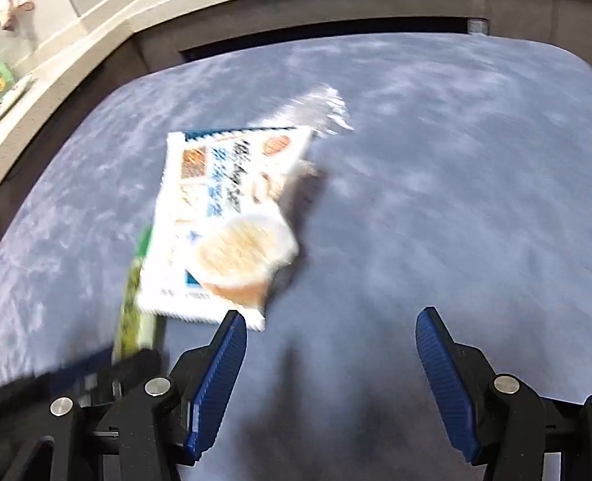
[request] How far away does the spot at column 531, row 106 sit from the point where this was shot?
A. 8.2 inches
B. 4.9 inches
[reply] A
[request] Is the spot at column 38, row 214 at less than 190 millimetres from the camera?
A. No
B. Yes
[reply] A
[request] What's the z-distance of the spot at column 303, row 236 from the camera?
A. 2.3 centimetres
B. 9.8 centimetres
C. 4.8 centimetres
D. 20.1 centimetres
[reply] D
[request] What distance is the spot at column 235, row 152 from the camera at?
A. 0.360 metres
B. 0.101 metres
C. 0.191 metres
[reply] C
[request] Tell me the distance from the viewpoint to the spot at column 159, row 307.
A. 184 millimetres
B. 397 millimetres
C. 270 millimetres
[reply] A
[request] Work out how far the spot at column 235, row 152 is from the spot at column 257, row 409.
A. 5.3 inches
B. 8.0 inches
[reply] A
